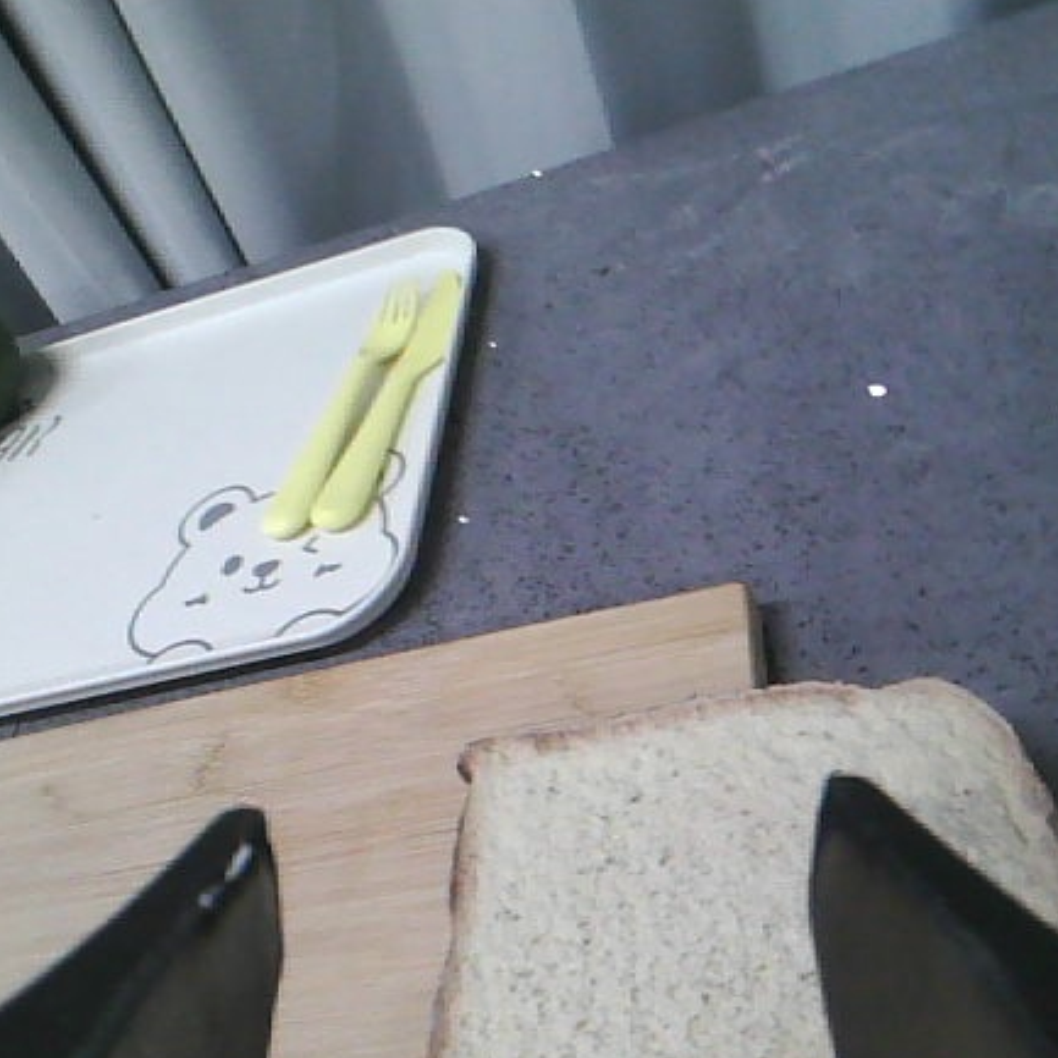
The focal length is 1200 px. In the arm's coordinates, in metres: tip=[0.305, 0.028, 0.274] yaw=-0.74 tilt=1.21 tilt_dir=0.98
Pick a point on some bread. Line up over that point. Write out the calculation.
Bread: pixel (626, 1010)
Going straight down, the gripper lands: below the image
Error right in the image ≈ -0.039 m
Error up in the image ≈ 0.058 m
Image right, in the arm's axes = (cos(yaw), sin(yaw)) = (cos(-0.74), sin(-0.74)) = (0.738, -0.674)
Image up, in the arm's axes = (-sin(yaw), cos(yaw)) = (0.674, 0.738)
Move = error right × image right + error up × image up = -0.039 × (0.738, -0.674) + 0.058 × (0.674, 0.738) = (0.010, 0.069) m
Goal = tip + move = (0.305, 0.028) + (0.010, 0.069) = (0.315, 0.097) m
Length of the move = √(0.010² + 0.069²) = 0.070 m
Lined up to begin with (within 0.02 m)? 0.070 ≥ 0.02, so no
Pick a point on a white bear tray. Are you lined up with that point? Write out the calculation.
White bear tray: pixel (84, 555)
Going straight down, the gripper lands: below the image
Error right in the image ≈ -0.277 m
Error up in the image ≈ 0.317 m
Image right, in the arm's axes = (cos(yaw), sin(yaw)) = (cos(-0.74), sin(-0.74)) = (0.738, -0.674)
Image up, in the arm's axes = (-sin(yaw), cos(yaw)) = (0.674, 0.738)
Move = error right × image right + error up × image up = -0.277 × (0.738, -0.674) + 0.317 × (0.674, 0.738) = (0.009, 0.421) m
Goal = tip + move = (0.305, 0.028) + (0.009, 0.421) = (0.314, 0.449) m
Length of the move = √(0.009² + 0.421²) = 0.421 m
Lined up (within 0.02 m)? 0.421 ≥ 0.02, so no
